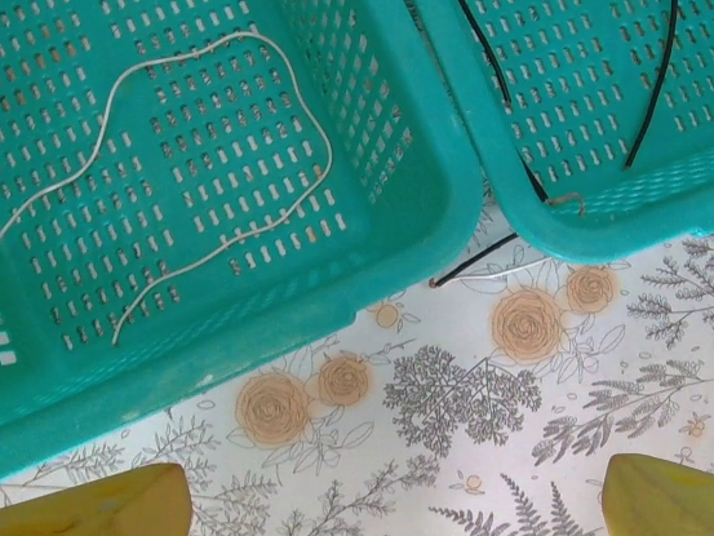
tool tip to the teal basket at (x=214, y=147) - 241 mm
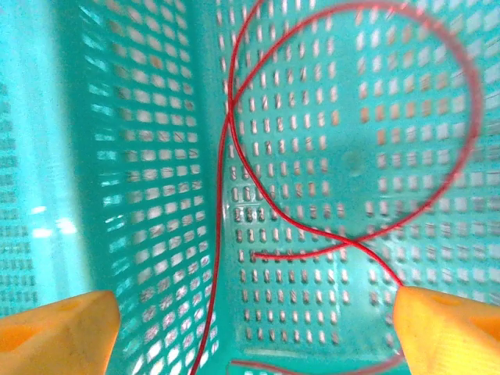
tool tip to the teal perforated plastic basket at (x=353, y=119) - 144 mm
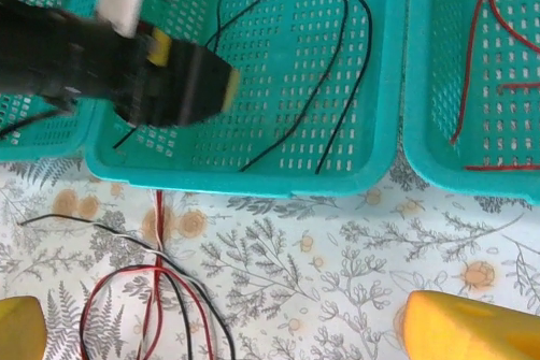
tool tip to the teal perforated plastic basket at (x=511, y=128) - 326 mm
